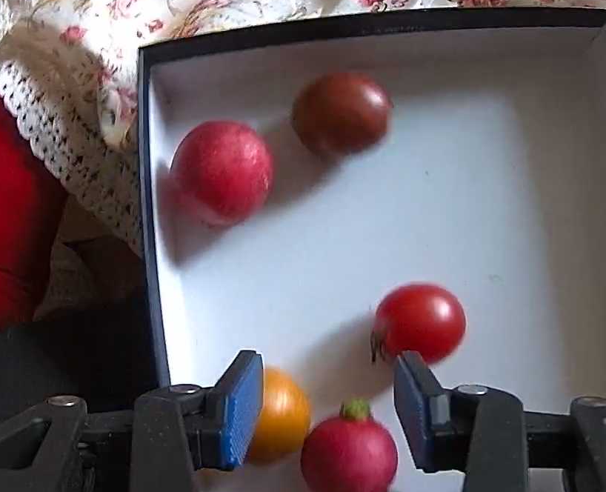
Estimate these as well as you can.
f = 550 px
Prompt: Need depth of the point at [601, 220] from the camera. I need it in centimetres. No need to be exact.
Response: roughly 22 cm

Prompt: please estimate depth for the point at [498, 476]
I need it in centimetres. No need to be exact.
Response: roughly 7 cm

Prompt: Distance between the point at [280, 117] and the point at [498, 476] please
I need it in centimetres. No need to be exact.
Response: roughly 19 cm

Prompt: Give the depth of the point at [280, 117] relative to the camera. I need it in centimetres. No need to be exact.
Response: roughly 23 cm

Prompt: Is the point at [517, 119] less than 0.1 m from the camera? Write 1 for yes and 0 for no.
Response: 0

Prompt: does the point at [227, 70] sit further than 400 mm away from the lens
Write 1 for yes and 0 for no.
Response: 0

